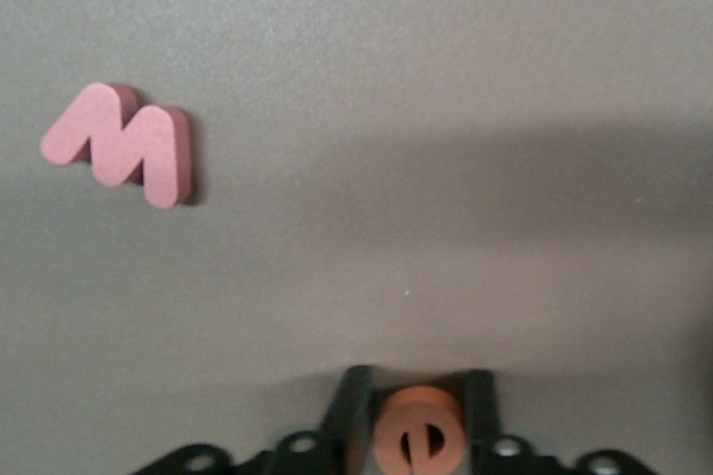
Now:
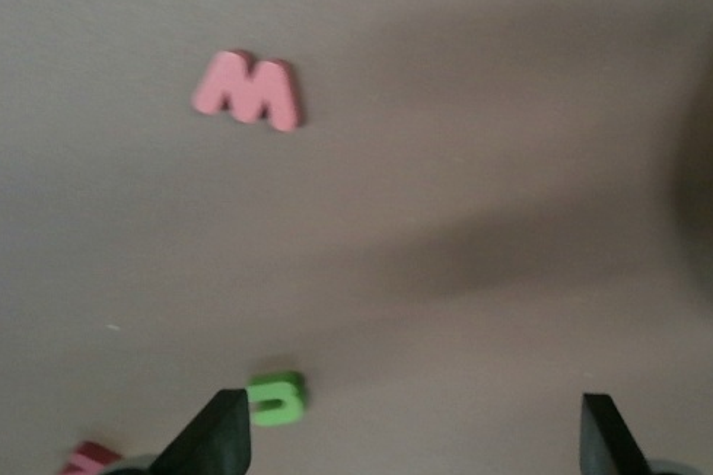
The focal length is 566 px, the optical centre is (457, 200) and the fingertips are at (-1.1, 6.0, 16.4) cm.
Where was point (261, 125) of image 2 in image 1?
[130, 191]
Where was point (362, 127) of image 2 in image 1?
[274, 221]
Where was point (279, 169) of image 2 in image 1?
[146, 258]
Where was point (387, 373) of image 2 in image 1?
out of view
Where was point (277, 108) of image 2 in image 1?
[157, 173]
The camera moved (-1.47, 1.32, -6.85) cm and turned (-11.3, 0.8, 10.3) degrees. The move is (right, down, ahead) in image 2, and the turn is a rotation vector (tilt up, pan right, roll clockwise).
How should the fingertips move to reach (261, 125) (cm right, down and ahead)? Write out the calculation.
Same point in image 1: (130, 191)
Lens distortion: small
Corrected for the turn = (130, 191) rotated by (11.3, -0.8, -10.3) degrees = (109, 139)
Shift in x = 109 - 261 = -152 px
Pixels from centre = 109 - 457 = -348 px
Depth = (focal length * move right - pixels from centre * move ahead) / shift = (566 * (-1.47) - (-348) * (-6.85)) / (-152) = (-832.02 - 2383.8) / (-152) = -3215.82 / (-152) = 21.2 cm
Right of the camera = (x - centre x) * depth / focal length = (261 - 457) * 21.2 / 566 = -7.3 cm
Down from the camera = (y - centre y) * depth / focal length = (125 - 200) * 21.2 / 566 = -2.8 cm
Offset = (right, down, depth) - fingertips = (-7.3, -2.8, 21.2) - (-1.1, 6.0, 16.4) = (-6.2, -8.8, 4.8) cm
Between the fingers? no
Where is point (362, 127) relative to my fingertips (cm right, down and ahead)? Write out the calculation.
Same point in image 1: (274, 221)
Lens distortion: small
Corrected for the turn = (274, 221) rotated by (11.3, -0.8, -10.3) degrees = (261, 143)
Shift in x = 261 - 362 = -101 px
Pixels from centre = 261 - 457 = -196 px
Depth = (focal length * move right - pixels from centre * move ahead) / shift = (566 * (-1.47) - (-196) * (-6.85)) / (-101) = (-832.02 - 1342.6) / (-101) = -2174.62 / (-101) = 21.5 cm
Right of the camera = (x - centre x) * depth / focal length = (362 - 457) * 21.5 / 566 = -3.6 cm
Down from the camera = (y - centre y) * depth / focal length = (127 - 200) * 21.5 / 566 = -2.8 cm
Offset = (right, down, depth) - fingertips = (-3.6, -2.8, 21.5) - (-1.1, 6.0, 16.4) = (-2.5, -8.8, 5.1) cm
Between the fingers? no
